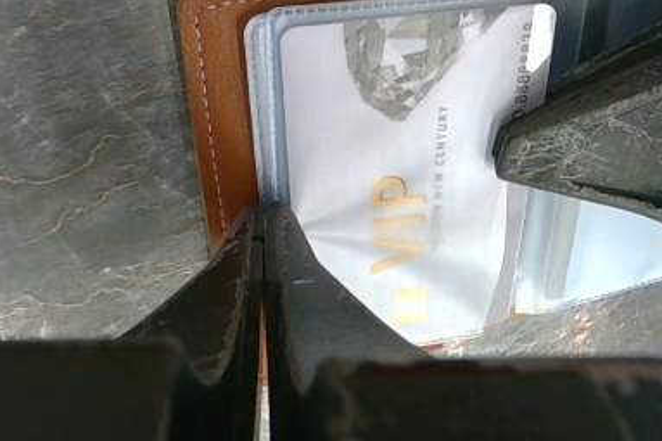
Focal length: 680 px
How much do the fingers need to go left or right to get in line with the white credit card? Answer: right 0.027 m
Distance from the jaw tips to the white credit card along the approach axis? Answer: 0.014 m
